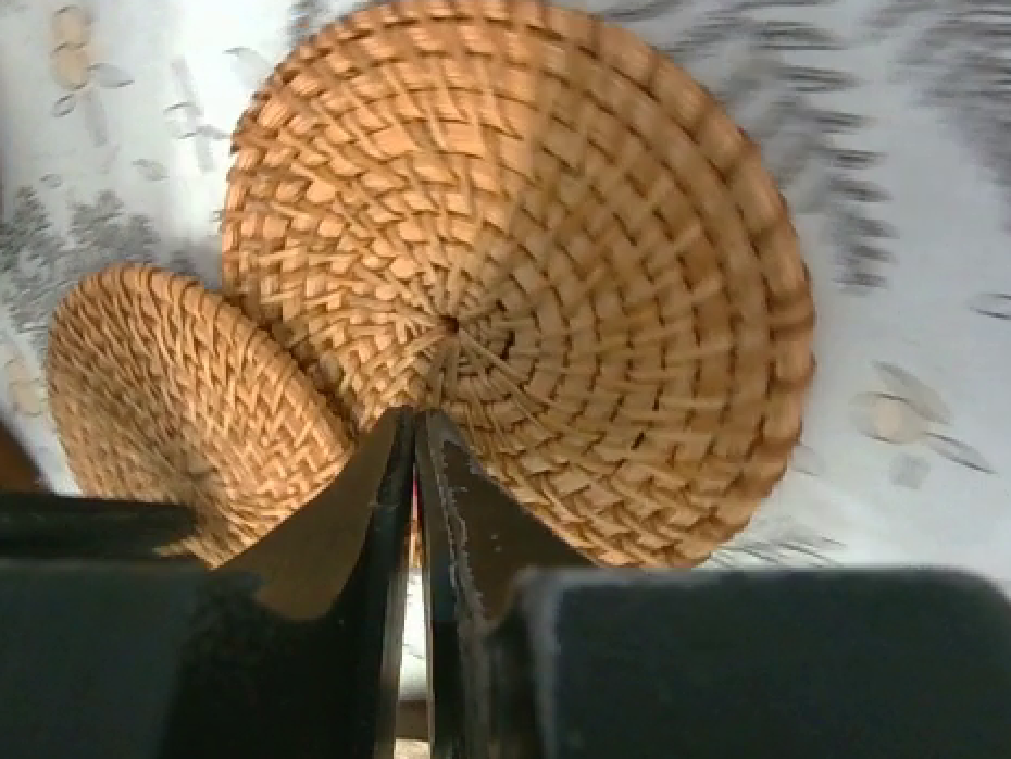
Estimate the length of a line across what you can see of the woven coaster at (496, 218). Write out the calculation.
Physical span ≈ 10.0 cm
Opposite edges: (255, 98), (804, 400)
Span in the image = √((804 - 255)² + (400 - 98)²) = 627 px
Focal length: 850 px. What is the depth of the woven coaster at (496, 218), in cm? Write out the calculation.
Distance = focal length × physical span / span in the image = 850 × 10.0 / 627 = 13.6 cm
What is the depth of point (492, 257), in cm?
13.5
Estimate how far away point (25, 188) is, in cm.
19.5
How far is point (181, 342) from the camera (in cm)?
17.1
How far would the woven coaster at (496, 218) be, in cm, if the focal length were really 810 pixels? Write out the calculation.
Distance = focal length × physical span / span in the image = 810 × 10.0 / 627 = 12.9 cm
